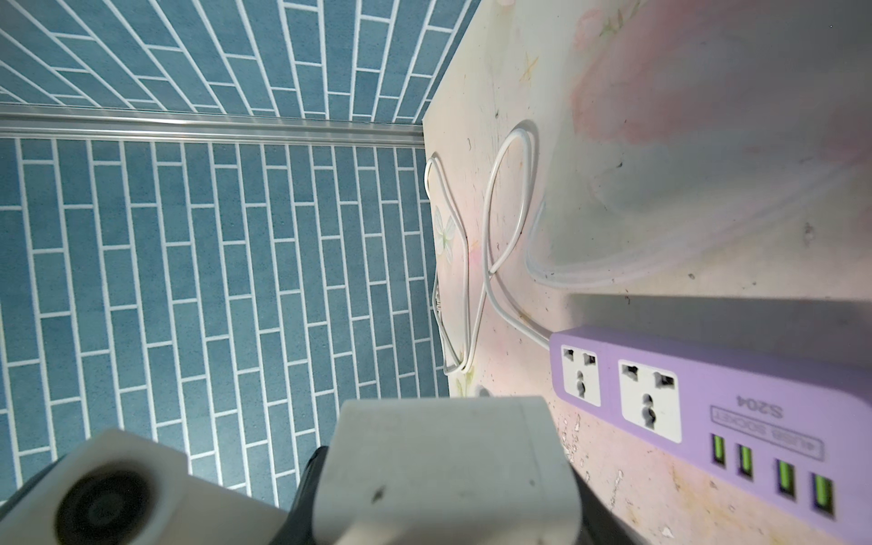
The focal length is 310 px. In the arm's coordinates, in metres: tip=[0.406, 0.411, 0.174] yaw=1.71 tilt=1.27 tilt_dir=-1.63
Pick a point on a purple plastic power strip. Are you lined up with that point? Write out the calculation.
Purple plastic power strip: at (785, 407)
Going straight down, the gripper lands at: (722, 384)
Offset right in the image ≈ 0.020 m
Offset up in the image ≈ 0.002 m
Image right, in the arm's axes = (cos(yaw), sin(yaw)) = (cos(1.71), sin(1.71)) = (-0.139, 0.990)
Image up, in the arm's axes = (-sin(yaw), cos(yaw)) = (-0.990, -0.139)
Move = offset right · image right + offset up · image up = 0.020 · (-0.139, 0.990) + 0.002 · (-0.990, -0.139) = (-0.005, 0.020) m
New position = tip + move = (0.406, 0.411) + (-0.005, 0.020) = (0.401, 0.431) m
Distance to move = √((-0.005)² + 0.020²) = 0.021 m
Lined up (within 0.02 m)? 0.021 ≥ 0.02, so no
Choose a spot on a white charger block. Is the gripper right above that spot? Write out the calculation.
White charger block: at (401, 479)
Going straight down, the gripper lands at: (722, 384)
Offset right in the image ≈ 0.022 m (measured parallel to the ground, though from here the point appears left of the landing spot)
Offset up in the image ≈ 0.019 m (measured parallel to the ground, though from here the point appears below the landing spot)
Image right, in the arm's axes = (cos(yaw), sin(yaw)) = (cos(1.71), sin(1.71)) = (-0.139, 0.990)
Image up, in the arm's axes = (-sin(yaw), cos(yaw)) = (-0.990, -0.139)
Move = offset right · image right + offset up · image up = 0.022 · (-0.139, 0.990) + 0.019 · (-0.990, -0.139) = (-0.022, 0.019) m
New position = tip + move = (0.406, 0.411) + (-0.022, 0.019) = (0.384, 0.430) m
Distance to move = √((-0.022)² + 0.019²) = 0.029 m
Lined up (within 0.02 m)? 0.029 ≥ 0.02, so no
